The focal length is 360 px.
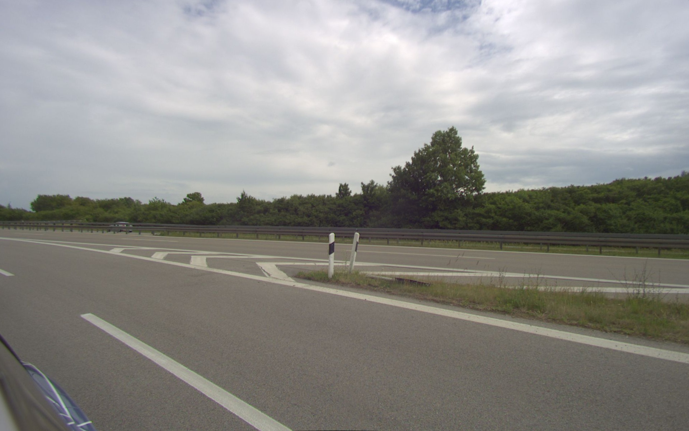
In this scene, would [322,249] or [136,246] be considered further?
[136,246]

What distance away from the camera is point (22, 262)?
476 inches

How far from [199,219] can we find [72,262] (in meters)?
44.4

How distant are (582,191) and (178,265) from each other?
36.3m

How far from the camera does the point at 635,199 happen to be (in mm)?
31545

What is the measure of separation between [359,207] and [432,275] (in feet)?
117

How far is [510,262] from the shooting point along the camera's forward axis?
11862 millimetres

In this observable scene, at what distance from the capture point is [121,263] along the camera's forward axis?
38.8ft

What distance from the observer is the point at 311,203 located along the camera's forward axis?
161ft

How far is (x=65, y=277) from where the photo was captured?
9.08m

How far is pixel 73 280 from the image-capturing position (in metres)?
8.58

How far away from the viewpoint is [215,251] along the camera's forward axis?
15602 millimetres

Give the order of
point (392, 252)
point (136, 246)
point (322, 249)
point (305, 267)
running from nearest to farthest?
point (305, 267), point (392, 252), point (322, 249), point (136, 246)

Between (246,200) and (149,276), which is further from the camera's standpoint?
(246,200)

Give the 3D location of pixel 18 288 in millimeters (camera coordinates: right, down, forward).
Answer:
(-6815, 1530, 7606)

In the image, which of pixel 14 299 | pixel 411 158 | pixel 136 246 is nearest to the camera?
pixel 14 299

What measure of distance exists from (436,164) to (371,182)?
9.88 metres

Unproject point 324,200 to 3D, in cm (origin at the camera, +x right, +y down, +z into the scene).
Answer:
(-203, -184, 4916)

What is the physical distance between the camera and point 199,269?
10284 mm

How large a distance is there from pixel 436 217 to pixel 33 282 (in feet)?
114

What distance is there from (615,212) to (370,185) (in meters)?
25.2

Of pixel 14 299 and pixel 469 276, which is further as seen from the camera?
pixel 469 276

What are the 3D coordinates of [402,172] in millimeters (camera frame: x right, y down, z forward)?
(7319, -4708, 41515)
